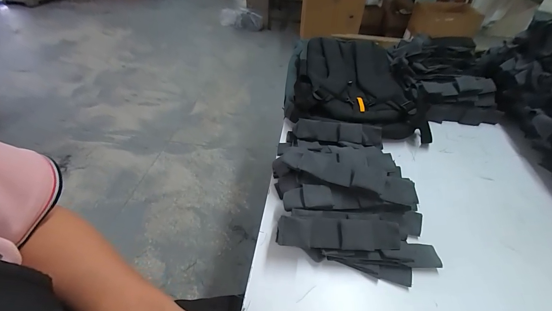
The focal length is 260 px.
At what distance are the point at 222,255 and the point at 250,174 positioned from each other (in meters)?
0.529

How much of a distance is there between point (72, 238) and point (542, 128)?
0.899 metres

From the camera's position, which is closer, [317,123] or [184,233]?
[317,123]

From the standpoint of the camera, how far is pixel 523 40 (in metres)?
0.701

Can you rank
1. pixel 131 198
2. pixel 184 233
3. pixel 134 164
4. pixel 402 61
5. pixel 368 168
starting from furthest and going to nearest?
pixel 134 164 → pixel 131 198 → pixel 184 233 → pixel 402 61 → pixel 368 168

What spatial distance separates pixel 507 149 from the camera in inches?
26.49

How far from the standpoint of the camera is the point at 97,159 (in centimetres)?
180.7

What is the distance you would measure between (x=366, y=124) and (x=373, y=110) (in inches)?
2.09

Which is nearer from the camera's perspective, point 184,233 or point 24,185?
point 24,185

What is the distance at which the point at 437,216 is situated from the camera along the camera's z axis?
0.514m

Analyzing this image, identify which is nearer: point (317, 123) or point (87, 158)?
point (317, 123)

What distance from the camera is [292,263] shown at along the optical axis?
428 millimetres

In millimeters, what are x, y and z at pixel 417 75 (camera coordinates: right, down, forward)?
(408, -231, 747)

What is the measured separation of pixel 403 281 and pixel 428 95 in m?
0.499

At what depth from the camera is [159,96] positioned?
259.2 centimetres

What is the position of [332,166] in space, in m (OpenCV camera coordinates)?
(0.103, 0.020, 0.470)

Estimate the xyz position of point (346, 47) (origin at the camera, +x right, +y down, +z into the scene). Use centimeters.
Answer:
(24.2, -37.3, 89.2)

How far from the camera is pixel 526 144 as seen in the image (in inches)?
26.53

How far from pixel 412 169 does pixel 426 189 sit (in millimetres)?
56

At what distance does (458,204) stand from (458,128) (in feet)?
0.928

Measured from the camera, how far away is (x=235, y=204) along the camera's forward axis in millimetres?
1471

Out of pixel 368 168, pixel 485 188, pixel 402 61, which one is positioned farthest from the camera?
pixel 402 61

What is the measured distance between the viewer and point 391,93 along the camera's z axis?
0.703 meters
